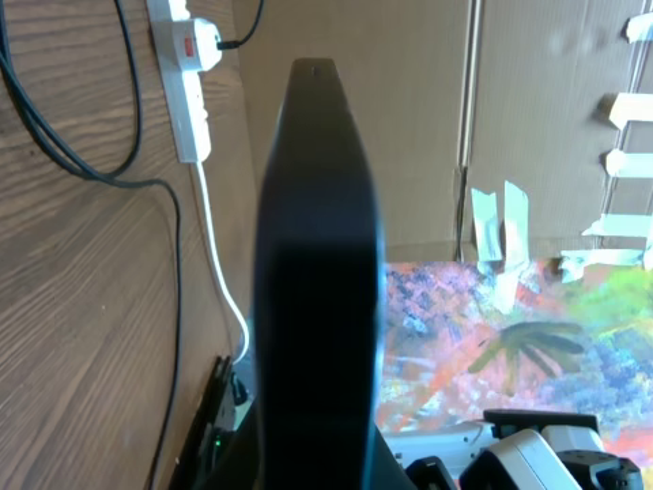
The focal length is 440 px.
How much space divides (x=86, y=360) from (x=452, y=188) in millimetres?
810

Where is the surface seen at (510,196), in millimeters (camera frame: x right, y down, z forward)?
(402, -106, 973)

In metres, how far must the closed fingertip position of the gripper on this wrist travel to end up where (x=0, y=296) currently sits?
0.23

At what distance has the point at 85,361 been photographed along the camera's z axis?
1.037 feet

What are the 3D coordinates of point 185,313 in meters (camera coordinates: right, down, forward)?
(-0.164, 0.080, 0.511)

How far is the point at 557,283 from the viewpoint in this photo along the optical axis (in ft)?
3.54

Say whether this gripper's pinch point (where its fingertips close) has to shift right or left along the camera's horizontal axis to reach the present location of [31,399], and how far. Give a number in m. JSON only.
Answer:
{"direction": "left", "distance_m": 0.175}

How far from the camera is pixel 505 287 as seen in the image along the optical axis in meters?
1.08

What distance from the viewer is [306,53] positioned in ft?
2.76

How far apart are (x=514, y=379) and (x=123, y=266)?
44.38 inches

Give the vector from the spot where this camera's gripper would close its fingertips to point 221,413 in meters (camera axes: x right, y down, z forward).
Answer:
(-0.129, 0.176, 0.453)

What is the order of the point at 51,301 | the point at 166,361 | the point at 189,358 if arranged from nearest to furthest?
the point at 51,301 → the point at 166,361 → the point at 189,358

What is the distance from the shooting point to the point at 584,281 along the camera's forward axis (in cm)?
107.6

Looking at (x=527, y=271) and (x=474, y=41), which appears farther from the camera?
(x=527, y=271)

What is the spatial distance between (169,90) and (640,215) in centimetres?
103.0

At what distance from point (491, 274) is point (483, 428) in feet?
1.91

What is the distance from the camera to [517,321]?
3.687ft

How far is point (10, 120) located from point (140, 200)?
165 millimetres

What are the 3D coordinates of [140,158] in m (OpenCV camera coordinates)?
(-0.175, -0.081, 0.411)

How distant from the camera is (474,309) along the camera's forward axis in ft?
3.62

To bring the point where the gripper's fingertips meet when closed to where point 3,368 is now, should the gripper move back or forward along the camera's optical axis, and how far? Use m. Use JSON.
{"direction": "forward", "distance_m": 0.145}

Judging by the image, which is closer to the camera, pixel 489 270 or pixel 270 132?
pixel 270 132

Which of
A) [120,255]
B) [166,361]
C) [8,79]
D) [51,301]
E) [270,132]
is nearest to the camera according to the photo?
[8,79]

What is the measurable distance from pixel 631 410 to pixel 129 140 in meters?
1.46

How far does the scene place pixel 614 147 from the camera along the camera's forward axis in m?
0.93

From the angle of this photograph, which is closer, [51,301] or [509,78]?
[51,301]

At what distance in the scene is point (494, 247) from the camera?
102.6cm
